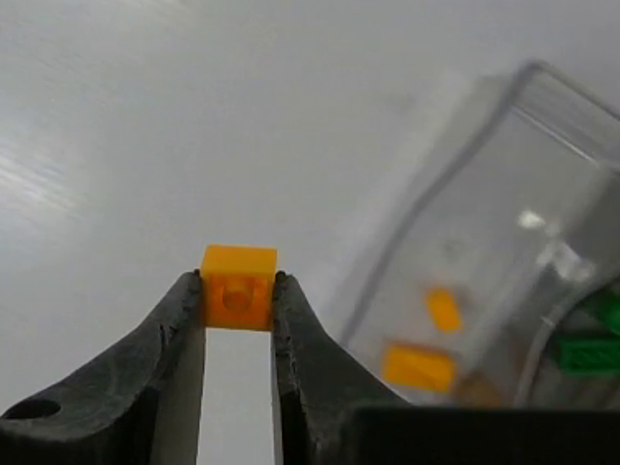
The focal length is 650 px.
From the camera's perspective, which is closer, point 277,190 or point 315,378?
point 315,378

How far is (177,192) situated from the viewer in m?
0.304

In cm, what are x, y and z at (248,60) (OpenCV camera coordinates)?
(-2.8, -7.9, 29.2)

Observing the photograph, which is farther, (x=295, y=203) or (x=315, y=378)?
(x=295, y=203)

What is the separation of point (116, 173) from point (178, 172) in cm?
3.0

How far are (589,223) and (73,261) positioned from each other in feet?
0.818

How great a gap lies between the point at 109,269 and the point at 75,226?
0.087 ft

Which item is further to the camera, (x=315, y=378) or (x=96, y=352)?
(x=96, y=352)

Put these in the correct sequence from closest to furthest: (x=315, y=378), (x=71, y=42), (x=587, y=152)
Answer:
(x=315, y=378), (x=71, y=42), (x=587, y=152)

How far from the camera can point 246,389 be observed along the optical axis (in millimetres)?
82

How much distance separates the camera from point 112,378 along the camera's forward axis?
0.085 m

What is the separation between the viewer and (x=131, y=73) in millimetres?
291

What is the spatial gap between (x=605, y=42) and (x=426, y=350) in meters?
0.167

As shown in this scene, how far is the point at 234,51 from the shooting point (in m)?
0.291

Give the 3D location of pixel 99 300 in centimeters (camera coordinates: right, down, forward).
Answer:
(-10.4, 3.4, 31.5)

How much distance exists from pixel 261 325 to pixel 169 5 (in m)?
0.220

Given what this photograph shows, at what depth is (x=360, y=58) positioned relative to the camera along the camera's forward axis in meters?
0.295

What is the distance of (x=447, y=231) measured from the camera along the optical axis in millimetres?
316

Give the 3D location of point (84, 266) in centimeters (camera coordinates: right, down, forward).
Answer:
(-11.0, 1.7, 31.0)

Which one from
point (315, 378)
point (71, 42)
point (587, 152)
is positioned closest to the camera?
point (315, 378)

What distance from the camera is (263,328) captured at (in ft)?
0.351

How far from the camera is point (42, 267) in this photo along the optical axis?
0.309 metres

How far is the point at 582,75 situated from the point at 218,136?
17.0 cm
